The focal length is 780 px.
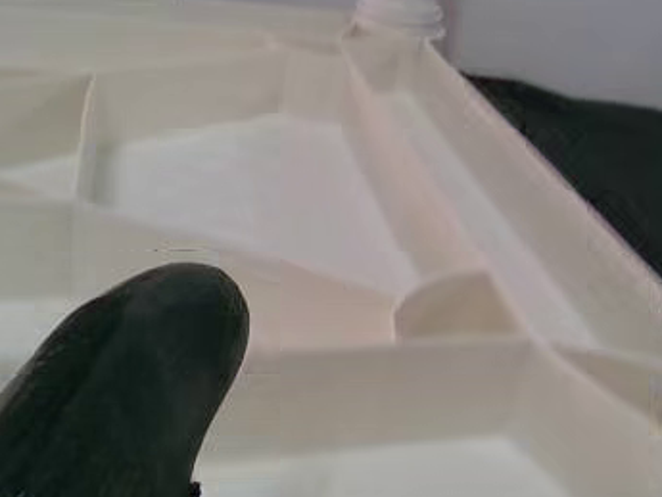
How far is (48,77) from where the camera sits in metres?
0.276

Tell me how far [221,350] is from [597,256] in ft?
0.403

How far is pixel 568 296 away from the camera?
0.632 ft

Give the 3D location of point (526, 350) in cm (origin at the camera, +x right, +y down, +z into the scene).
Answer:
(4.1, 2.1, 15.9)

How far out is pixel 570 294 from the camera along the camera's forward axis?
0.193 m

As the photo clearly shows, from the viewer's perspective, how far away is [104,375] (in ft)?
0.238

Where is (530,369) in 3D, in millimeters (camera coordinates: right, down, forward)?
(42, 25, 160)

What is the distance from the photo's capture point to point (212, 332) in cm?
9.5

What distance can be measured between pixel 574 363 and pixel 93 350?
11.4 cm

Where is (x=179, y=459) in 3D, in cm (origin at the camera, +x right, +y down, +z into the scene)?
(-1.5, 2.2, 8.3)

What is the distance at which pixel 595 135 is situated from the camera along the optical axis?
407mm

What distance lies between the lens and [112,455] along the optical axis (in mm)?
68

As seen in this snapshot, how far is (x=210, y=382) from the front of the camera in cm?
9.5

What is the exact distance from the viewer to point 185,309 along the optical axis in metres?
0.090

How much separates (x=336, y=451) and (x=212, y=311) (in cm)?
7.3
